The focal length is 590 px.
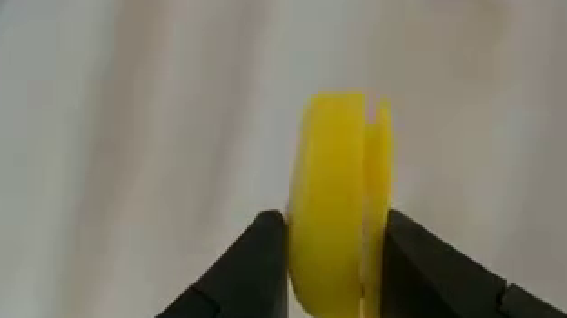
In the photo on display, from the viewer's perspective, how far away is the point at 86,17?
256 mm

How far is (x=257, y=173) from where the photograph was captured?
0.224 metres

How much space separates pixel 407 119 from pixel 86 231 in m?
0.135

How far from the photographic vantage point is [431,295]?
78 millimetres

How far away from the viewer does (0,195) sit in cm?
25.5

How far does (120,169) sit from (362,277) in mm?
162

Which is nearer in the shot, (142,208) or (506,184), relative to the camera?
(506,184)

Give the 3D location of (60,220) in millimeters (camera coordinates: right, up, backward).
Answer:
(-92, -25, -245)

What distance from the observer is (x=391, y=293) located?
0.094 meters

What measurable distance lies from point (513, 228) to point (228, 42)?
12.7 centimetres

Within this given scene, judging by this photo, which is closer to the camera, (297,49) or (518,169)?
(518,169)

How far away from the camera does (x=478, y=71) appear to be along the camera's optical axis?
0.677 feet

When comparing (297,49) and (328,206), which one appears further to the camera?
(297,49)

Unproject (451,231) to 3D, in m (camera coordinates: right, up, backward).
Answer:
(0.057, -0.025, -0.201)

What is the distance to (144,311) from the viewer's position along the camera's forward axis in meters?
0.228

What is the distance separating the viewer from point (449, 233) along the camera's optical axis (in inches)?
7.92
